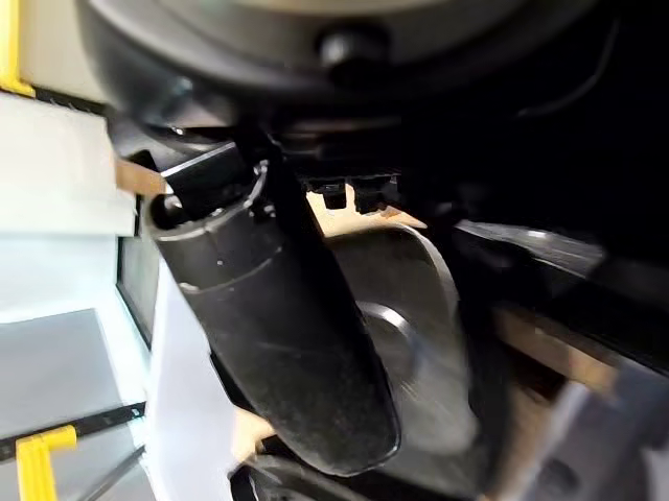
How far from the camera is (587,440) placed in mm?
145

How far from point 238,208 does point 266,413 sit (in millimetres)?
48

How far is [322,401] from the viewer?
71 millimetres

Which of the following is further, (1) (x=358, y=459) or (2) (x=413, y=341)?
(2) (x=413, y=341)

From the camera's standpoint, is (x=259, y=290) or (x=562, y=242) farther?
(x=562, y=242)

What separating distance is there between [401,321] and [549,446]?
9.2cm

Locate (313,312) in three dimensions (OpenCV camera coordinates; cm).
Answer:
(-0.4, 1.1, 6.3)

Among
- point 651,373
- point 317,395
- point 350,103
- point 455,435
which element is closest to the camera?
point 350,103

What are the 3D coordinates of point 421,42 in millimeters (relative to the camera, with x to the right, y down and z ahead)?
(12, -29, 42)

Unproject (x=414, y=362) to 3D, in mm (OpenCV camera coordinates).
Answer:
(40, 51, 154)

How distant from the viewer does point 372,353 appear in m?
0.080

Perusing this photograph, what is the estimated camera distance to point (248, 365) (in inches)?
2.57

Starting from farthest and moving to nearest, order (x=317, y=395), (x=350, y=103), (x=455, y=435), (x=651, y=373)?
1. (x=455, y=435)
2. (x=651, y=373)
3. (x=317, y=395)
4. (x=350, y=103)

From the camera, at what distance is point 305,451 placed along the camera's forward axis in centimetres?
7.9

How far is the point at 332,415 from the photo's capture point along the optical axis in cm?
7.3

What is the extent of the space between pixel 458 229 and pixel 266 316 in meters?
0.113

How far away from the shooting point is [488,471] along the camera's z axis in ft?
0.518

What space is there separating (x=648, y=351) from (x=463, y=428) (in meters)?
0.085

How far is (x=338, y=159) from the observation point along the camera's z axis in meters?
0.065

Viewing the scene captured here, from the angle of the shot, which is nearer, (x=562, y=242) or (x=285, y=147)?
(x=285, y=147)

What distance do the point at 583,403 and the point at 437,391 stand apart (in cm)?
6.4

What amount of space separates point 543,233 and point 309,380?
12.3 cm

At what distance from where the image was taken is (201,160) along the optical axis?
0.180ft
